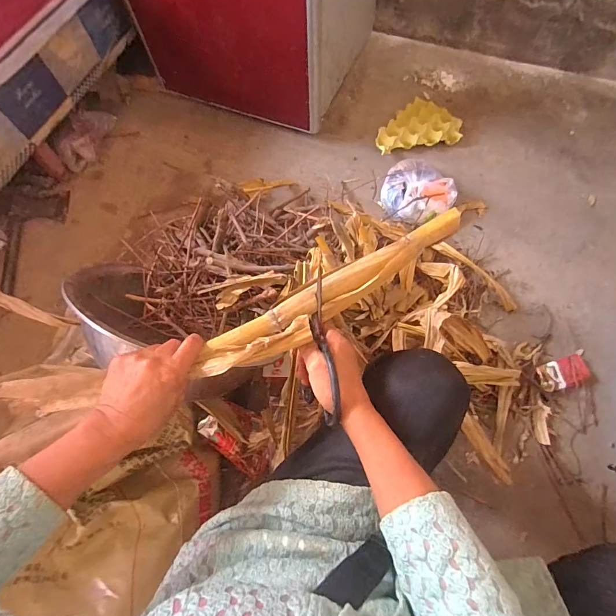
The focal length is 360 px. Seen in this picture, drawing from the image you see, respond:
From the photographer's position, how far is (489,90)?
118.4cm

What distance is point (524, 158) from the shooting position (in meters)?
1.11

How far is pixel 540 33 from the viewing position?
116.2 centimetres

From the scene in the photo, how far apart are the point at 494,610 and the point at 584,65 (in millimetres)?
1638

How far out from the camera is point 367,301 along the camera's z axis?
763mm

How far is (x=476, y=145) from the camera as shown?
1101 millimetres

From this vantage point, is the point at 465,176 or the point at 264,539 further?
the point at 465,176

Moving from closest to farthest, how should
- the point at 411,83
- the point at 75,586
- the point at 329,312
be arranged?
the point at 329,312 < the point at 75,586 < the point at 411,83

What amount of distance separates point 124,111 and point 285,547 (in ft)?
4.25

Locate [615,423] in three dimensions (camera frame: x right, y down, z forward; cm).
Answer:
(71.0, 26.7, 83.0)

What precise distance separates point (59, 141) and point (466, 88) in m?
1.26

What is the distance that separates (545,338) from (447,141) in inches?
25.40

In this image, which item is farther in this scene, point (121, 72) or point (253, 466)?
point (121, 72)

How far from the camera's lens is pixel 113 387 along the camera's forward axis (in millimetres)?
362

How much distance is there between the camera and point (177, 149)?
108.5 centimetres

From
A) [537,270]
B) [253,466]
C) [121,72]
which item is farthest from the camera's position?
[121,72]

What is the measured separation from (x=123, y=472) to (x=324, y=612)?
1.617ft

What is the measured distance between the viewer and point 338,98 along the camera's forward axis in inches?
45.63

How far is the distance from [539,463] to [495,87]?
115.9cm

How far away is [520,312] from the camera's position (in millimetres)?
919

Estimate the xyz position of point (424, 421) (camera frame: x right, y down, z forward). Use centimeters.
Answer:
(12.9, 12.6, 39.7)

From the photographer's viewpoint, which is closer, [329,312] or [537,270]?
[329,312]

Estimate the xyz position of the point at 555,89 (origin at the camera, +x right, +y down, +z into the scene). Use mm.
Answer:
(839, -742, 1203)
